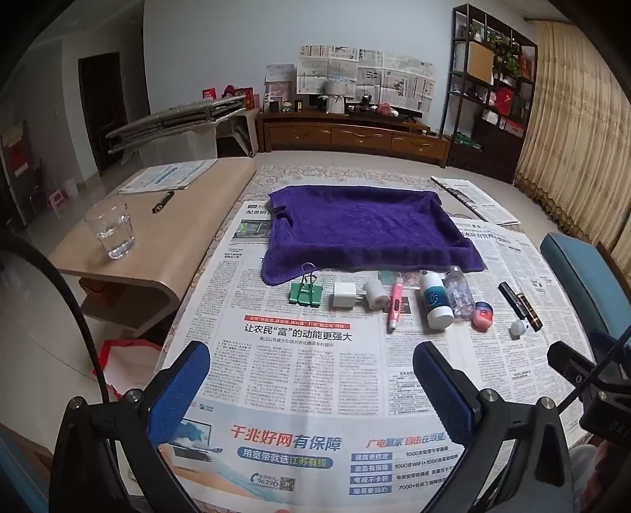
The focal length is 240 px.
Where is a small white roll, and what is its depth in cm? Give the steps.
Pixel: (376, 294)
Endpoints: (371, 280), (382, 309)
Size in the image = sqrt((382 - 371)^2 + (309 - 280)^2) = 31 px
Physical size: about 4.2 cm
Distance = focal length * physical size / size in the image = 240 * 4.2 / 31 = 32.5 cm
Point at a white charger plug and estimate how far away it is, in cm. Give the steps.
Pixel: (344, 300)
Endpoints: (344, 308), (345, 282)
Size in the image = sqrt((345 - 344)^2 + (308 - 282)^2) = 26 px
Physical size: about 3.4 cm
Distance = focal length * physical size / size in the image = 240 * 3.4 / 26 = 31.4 cm
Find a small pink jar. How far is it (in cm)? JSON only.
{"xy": [484, 316], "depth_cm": 28.2}
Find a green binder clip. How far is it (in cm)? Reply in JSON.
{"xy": [305, 294], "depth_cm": 32.6}
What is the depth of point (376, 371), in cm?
25.5
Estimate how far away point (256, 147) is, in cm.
200.5
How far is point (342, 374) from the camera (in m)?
0.254
